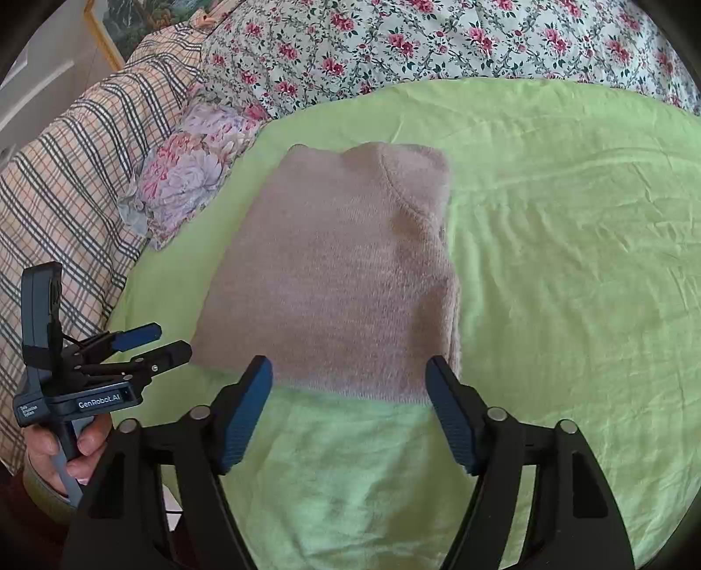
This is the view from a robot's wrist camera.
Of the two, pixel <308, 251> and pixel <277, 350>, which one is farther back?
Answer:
pixel <308, 251>
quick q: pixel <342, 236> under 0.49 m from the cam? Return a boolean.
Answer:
True
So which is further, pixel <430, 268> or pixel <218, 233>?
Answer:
pixel <218, 233>
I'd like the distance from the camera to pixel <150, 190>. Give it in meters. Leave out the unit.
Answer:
0.484
